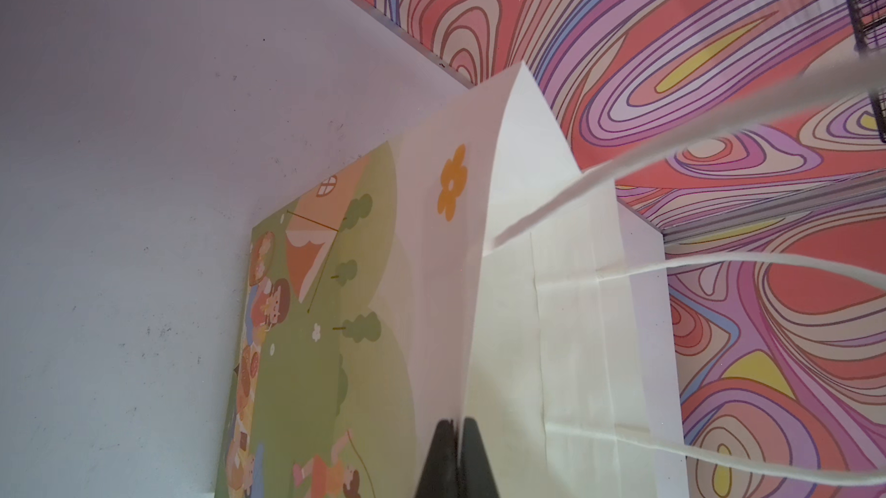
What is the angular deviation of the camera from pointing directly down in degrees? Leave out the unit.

37

